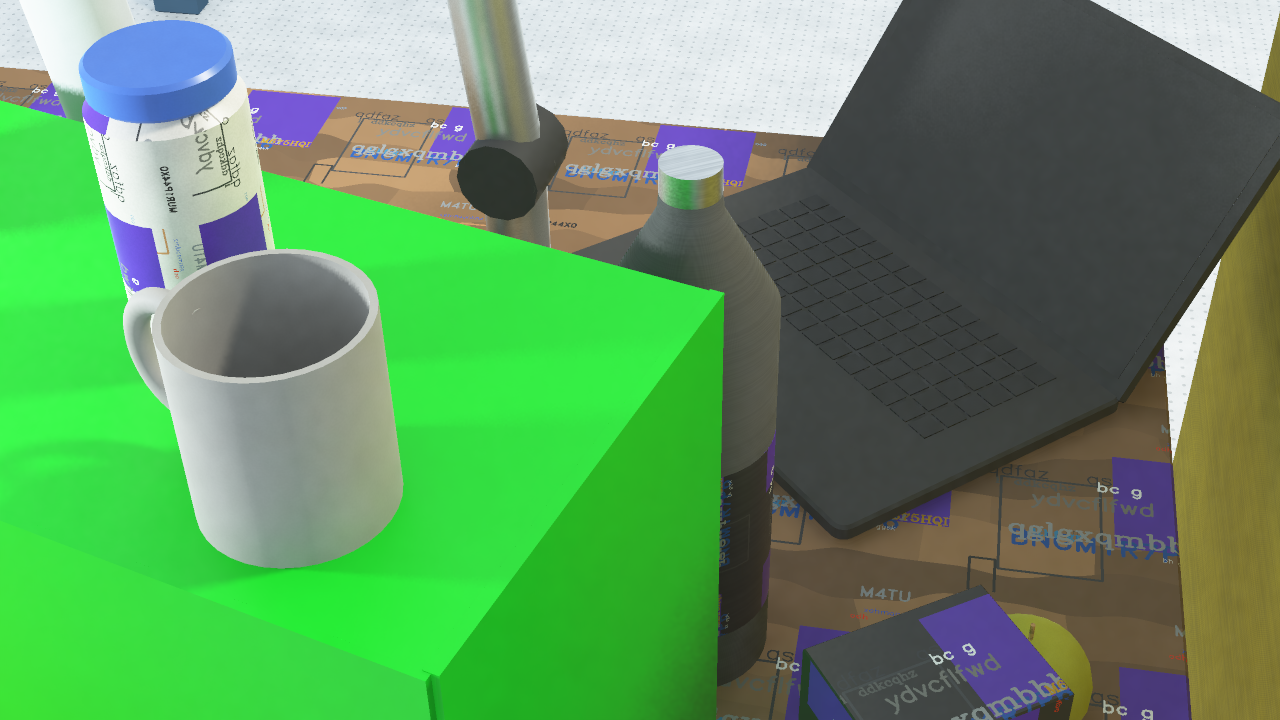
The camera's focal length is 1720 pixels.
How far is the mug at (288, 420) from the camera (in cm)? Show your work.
True size ≈ 11.5 cm
Edges: (229, 257), (338, 556)
Size in the image = sqrt((338 - 229)^2 + (556 - 257)^2) = 318 px
Distance from the camera = focal length * true size / size in the image = 1720 * 11.5 / 318 = 62.2 cm
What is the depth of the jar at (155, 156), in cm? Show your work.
True size ≈ 6.1 cm
Edges: (96, 171), (253, 132)
Size in the image = sqrt((253 - 96)^2 + (171 - 132)^2) = 162 px
Distance from the camera = focal length * true size / size in the image = 1720 * 6.1 / 162 = 64.8 cm
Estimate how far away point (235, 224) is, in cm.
67.3
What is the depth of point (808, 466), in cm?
106.7
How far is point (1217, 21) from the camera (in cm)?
286.8
